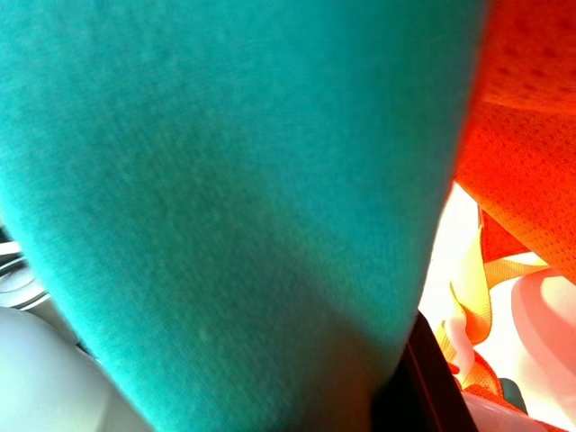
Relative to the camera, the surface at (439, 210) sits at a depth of 0.062 m.
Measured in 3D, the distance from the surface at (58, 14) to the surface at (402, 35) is 0.047 m.
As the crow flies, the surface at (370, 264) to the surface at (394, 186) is 0.013 m.
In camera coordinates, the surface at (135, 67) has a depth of 0.050 m.
